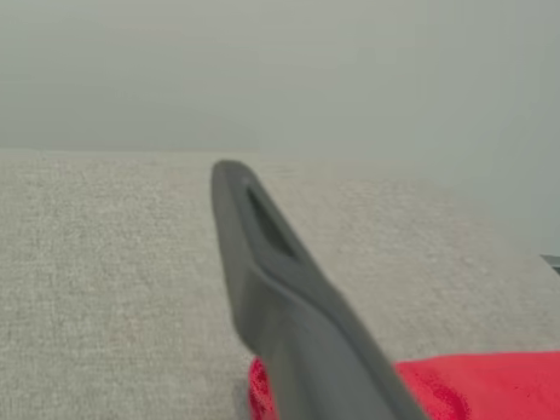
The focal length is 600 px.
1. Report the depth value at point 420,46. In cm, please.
62.5 cm
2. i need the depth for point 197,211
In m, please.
0.308 m
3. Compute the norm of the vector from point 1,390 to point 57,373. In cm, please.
2.0 cm
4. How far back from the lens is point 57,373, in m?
0.205 m
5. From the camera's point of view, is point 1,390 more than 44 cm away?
no
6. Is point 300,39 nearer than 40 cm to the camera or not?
no
